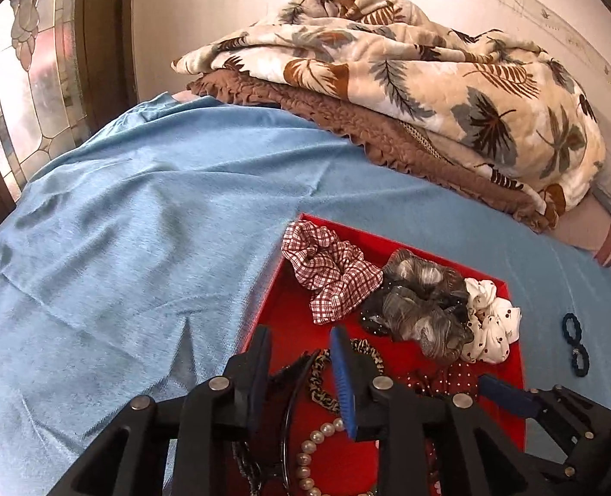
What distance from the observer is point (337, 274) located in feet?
0.678

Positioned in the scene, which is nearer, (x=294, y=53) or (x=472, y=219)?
(x=472, y=219)

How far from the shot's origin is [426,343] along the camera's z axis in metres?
0.156

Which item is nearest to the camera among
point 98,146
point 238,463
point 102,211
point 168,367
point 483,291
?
point 238,463

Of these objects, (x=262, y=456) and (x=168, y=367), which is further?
(x=168, y=367)

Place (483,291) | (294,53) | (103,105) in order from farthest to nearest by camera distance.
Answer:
1. (103,105)
2. (294,53)
3. (483,291)

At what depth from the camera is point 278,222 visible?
281mm

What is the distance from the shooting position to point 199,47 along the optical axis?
0.655 meters

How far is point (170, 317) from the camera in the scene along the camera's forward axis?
0.189m

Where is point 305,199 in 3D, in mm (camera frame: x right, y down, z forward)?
(0, -57, 309)

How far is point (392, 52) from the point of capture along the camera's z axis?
0.352 m

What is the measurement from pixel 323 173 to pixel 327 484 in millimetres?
357

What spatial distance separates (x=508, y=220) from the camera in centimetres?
39.7

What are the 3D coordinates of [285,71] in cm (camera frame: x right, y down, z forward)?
(-3.2, -30.4, 38.1)

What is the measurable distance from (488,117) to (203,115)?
0.480 meters

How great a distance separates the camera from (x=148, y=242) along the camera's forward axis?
0.767 feet

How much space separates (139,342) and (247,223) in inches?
6.33

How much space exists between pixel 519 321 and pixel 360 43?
0.480 m

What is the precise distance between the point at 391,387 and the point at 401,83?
42.7 centimetres

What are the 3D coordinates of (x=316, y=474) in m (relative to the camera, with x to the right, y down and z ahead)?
(0.008, 0.145, 0.123)

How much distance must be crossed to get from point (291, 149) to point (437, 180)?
261 millimetres

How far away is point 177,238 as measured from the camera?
24.4cm

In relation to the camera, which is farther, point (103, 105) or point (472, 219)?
point (103, 105)
